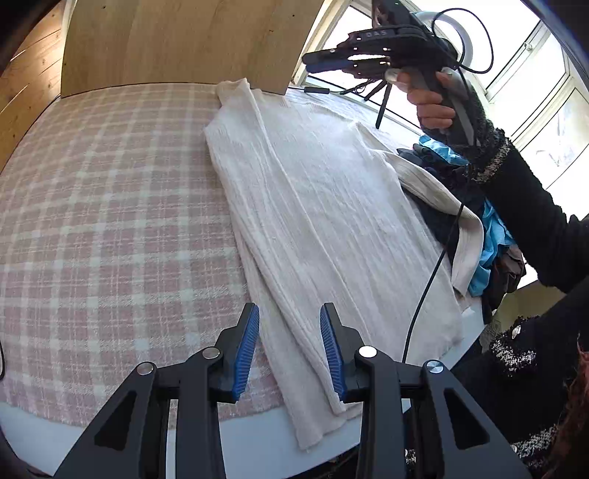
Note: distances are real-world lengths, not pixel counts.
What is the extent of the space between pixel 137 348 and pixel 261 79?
0.523 metres

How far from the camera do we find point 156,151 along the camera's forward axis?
0.218m

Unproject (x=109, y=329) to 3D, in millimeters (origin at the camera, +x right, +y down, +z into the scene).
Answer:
(-139, 61, 125)

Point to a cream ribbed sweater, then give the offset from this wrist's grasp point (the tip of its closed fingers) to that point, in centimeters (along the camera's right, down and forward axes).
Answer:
(324, 206), offset (4.0, -8.5, 13.6)

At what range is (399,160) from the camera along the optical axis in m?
0.390

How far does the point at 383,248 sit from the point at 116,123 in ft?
1.344

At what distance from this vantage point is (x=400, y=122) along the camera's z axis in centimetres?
68.0

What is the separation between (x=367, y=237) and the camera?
0.888 feet

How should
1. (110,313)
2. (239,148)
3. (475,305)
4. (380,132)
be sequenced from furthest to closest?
(380,132) > (475,305) > (239,148) > (110,313)

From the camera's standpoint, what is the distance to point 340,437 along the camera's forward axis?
0.487 ft

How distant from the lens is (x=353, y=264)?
240 mm

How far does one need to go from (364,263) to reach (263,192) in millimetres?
137

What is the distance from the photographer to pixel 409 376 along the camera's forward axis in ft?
0.208

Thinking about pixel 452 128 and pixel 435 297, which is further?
pixel 435 297

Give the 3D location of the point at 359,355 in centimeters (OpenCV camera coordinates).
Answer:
(2.4, 3.7, 7.2)

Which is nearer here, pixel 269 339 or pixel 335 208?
pixel 269 339

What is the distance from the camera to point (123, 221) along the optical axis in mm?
168

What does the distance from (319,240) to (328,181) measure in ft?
0.328

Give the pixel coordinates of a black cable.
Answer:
[431, 280]
